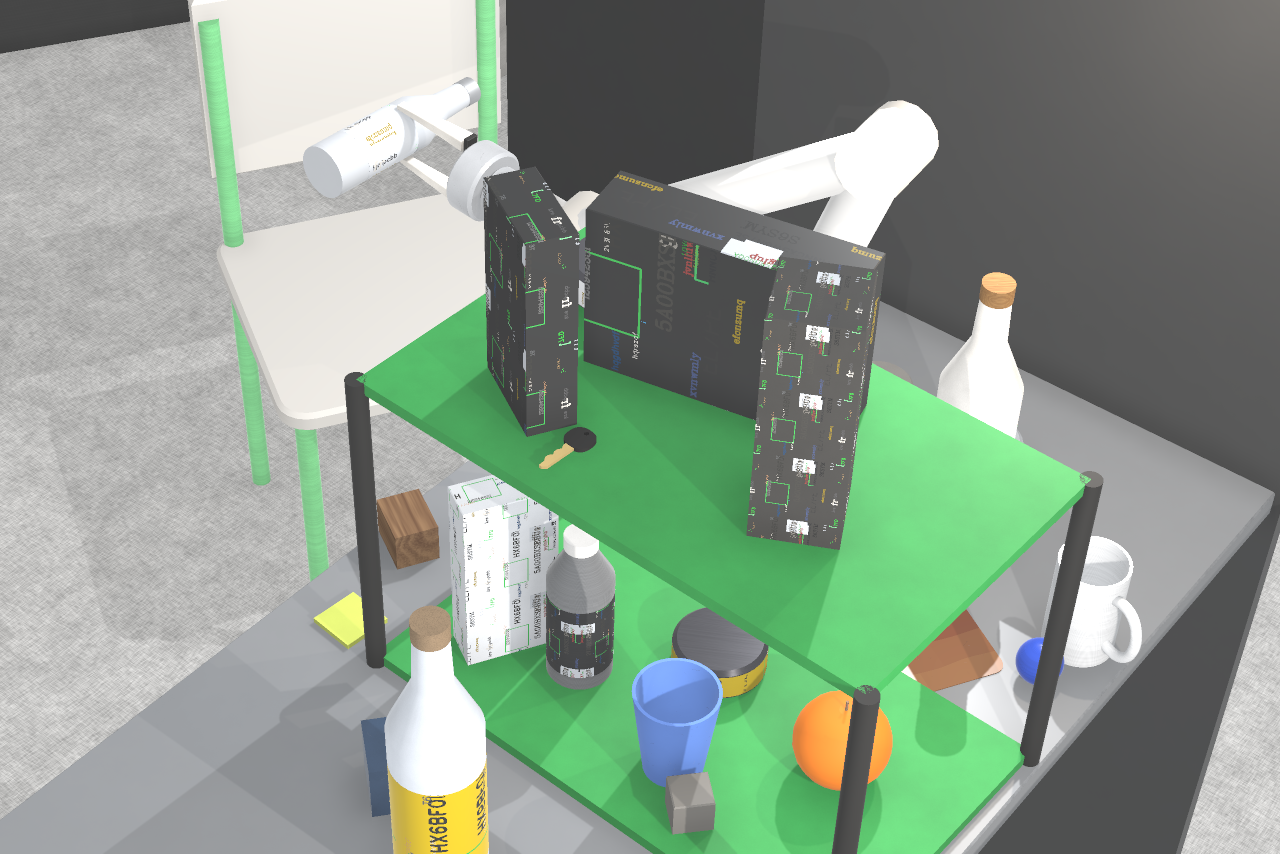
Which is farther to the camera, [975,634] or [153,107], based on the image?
[153,107]

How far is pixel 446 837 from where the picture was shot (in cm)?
169.1

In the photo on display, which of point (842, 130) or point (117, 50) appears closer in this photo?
point (842, 130)

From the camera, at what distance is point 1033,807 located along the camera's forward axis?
264.5 centimetres

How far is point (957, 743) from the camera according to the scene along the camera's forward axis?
1.890 metres

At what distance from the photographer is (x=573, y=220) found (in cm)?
226.9

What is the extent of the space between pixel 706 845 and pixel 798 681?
0.658ft

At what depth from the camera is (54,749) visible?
9.859 ft

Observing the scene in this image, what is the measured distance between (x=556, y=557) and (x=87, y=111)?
2.599 m

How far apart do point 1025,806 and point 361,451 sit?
119.8 centimetres

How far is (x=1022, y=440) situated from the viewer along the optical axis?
2.157m

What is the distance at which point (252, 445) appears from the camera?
3.356m

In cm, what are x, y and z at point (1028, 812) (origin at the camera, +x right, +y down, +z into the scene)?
(46.9, 46.6, 265.6)

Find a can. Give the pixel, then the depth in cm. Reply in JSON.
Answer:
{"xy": [721, 650], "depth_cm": 191.6}

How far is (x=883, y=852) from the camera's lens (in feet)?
5.908

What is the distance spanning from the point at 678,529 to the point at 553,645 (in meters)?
0.318

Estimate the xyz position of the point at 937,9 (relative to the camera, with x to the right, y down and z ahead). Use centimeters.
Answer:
(28.6, -40.1, 211.5)
